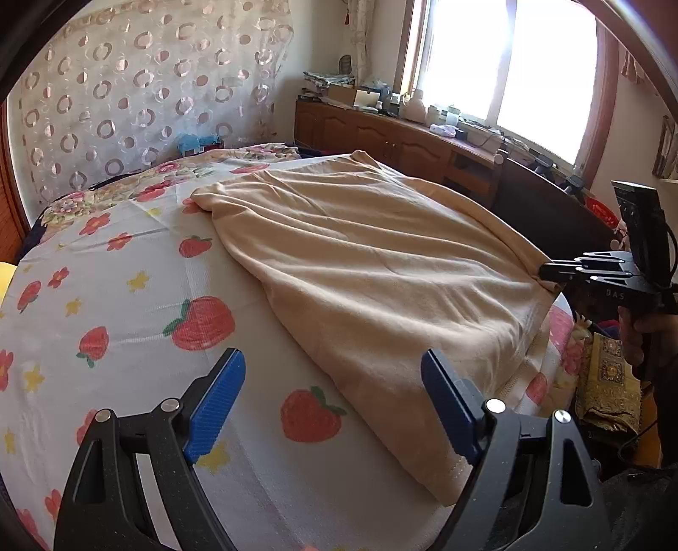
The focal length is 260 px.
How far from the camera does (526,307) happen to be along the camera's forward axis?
0.569 feet

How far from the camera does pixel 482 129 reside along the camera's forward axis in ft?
3.752

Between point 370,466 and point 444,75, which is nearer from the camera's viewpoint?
point 370,466

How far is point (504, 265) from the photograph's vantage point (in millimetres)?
208

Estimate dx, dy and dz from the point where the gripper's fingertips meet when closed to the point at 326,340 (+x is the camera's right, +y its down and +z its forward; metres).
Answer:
(-0.003, -0.004, 0.015)

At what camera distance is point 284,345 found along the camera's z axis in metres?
0.160

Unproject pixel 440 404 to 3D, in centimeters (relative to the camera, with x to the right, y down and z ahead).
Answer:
(4.0, 4.4, 8.4)

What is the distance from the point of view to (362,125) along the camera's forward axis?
4.749 ft

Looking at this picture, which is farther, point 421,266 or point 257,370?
point 421,266

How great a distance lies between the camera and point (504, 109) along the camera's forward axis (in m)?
1.069

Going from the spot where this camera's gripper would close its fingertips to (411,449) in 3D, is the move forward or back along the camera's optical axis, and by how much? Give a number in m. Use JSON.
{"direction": "back", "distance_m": 0.024}

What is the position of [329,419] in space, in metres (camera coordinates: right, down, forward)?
(-0.002, 0.073, 0.129)

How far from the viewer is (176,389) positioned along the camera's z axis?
0.412 ft

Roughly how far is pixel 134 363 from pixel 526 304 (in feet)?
0.982

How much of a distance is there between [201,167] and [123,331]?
3.819ft

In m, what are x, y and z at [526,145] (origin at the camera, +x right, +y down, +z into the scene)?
(1.138, -0.818, 1.048)

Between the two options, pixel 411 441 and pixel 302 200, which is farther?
pixel 302 200

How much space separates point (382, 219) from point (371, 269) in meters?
0.078

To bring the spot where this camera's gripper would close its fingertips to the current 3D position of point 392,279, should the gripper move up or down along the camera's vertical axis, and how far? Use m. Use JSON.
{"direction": "up", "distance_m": 0.039}

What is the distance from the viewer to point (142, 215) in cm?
25.7

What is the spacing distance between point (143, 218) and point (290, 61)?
2162 millimetres

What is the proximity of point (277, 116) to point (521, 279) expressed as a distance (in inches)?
88.66

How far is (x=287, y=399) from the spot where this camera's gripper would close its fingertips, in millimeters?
38

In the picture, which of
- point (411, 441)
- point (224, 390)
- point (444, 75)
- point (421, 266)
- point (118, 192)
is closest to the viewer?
point (224, 390)

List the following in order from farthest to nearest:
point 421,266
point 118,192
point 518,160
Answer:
point 518,160, point 118,192, point 421,266

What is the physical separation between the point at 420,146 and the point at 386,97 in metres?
0.687

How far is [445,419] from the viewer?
0.077 metres
